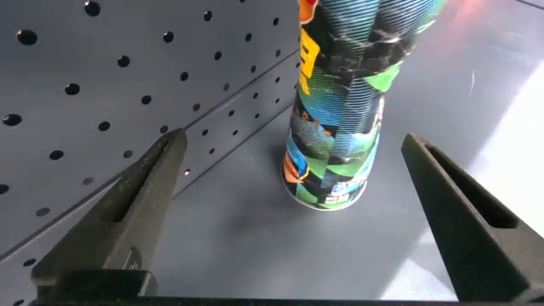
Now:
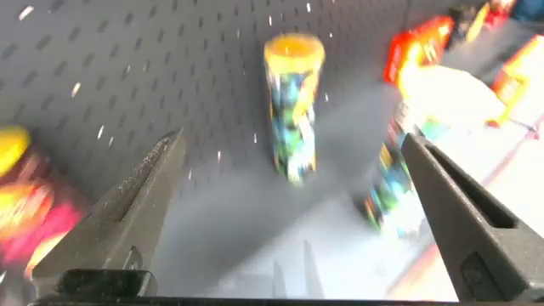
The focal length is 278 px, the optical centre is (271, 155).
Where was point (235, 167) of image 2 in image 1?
[197, 178]
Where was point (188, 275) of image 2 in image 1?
out of view
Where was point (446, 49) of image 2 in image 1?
out of view
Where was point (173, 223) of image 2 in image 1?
out of view
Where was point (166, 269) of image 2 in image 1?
out of view
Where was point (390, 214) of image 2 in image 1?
out of view
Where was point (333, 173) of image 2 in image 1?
[401, 180]
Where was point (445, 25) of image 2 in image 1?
out of view
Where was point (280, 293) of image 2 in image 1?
out of view
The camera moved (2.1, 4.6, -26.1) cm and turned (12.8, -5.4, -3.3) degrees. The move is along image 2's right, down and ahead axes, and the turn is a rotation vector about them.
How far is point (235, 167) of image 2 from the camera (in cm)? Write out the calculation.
Same point in image 1: (197, 178)
Lens distortion: small
With the camera's turn undone = (197, 178) rotated by (-12.8, 5.4, 3.3) degrees = (219, 238)
Parallax in y = 238 - 167 = 71 px
Pixels from centre = 238 - 155 = 83 px
Depth = (focal length * move down - pixels from centre * move ahead) / parallax = (278 * 4.6 - 83 * (-26.1)) / 71 = (1278.8 - (-2166.3)) / 71 = 3445.1 / 71 = 48.5 cm
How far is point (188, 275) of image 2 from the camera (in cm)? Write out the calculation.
Same point in image 1: out of view, so can't triangulate
Estimated depth ≈ 34.4 cm
